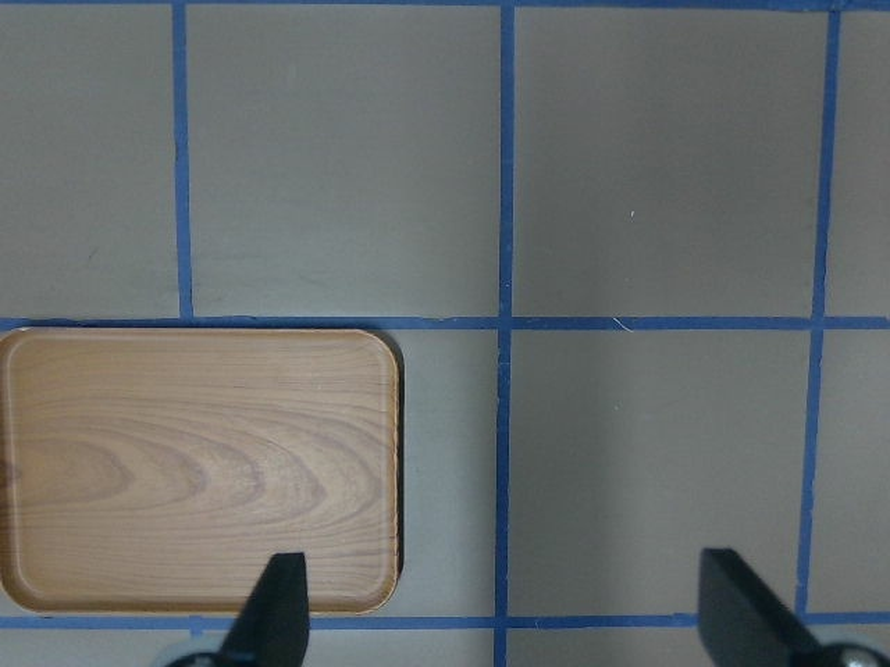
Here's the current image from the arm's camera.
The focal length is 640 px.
(1) How far should I advance the hand so its fingertips are level with the tray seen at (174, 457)? [centimetres]
Solution: 33.2 centimeters
(2) Where does the tray sit laterally compared with the fingertips? [centimetres]
Solution: Left 22.8 centimeters
